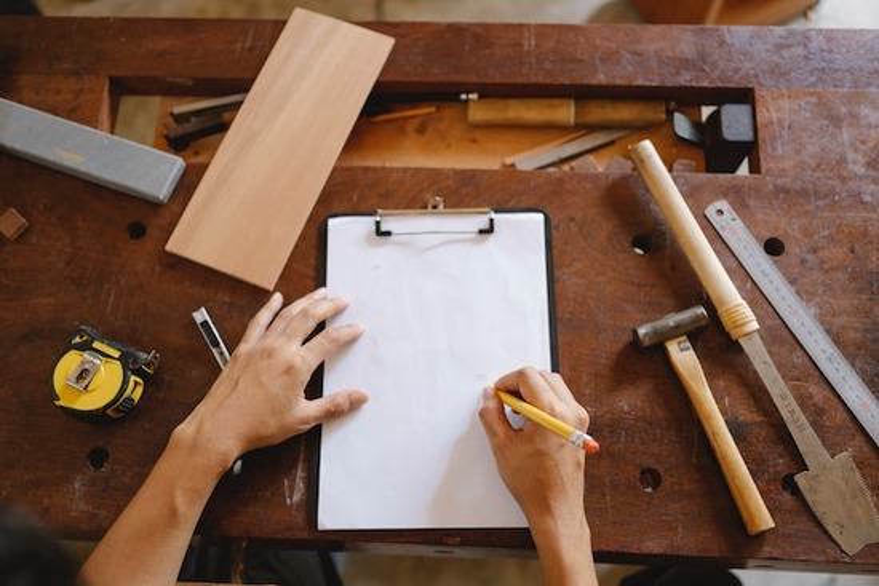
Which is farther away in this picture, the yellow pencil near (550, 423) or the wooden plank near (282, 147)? The wooden plank
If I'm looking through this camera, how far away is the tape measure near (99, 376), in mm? ~877 mm
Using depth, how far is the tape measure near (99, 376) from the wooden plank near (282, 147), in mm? ~286 mm
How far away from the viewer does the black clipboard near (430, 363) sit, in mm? ~907 mm
